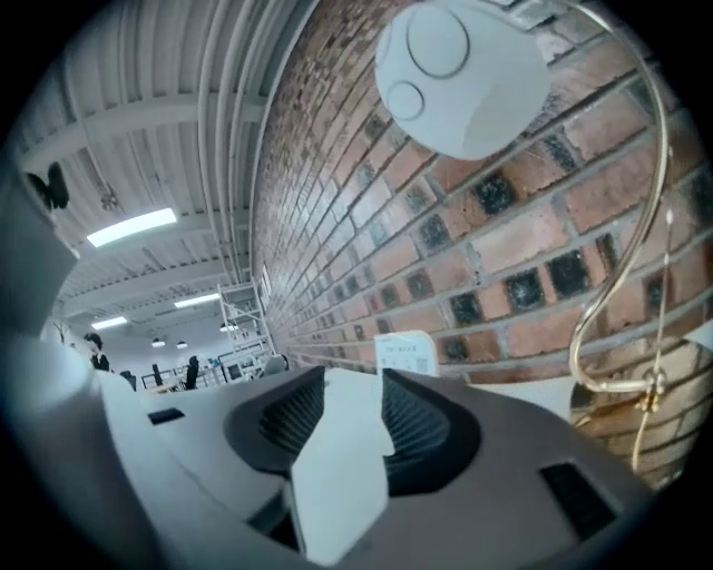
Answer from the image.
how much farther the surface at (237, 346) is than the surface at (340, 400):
196.8 centimeters
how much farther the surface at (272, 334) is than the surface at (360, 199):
203.7 centimeters
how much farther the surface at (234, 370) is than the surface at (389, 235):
337.3 centimeters
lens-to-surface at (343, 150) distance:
34.1 centimeters
